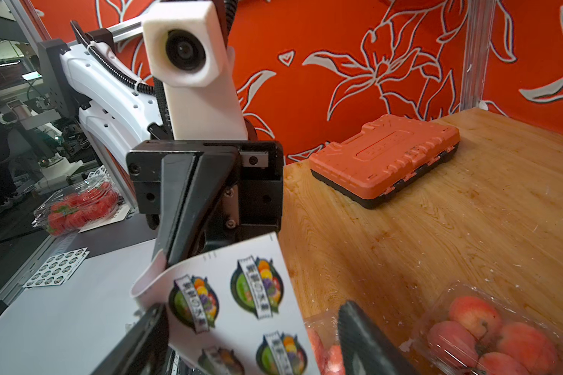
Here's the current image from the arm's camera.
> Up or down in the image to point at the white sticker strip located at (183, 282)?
Up.
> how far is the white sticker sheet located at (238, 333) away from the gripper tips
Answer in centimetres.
1 cm.
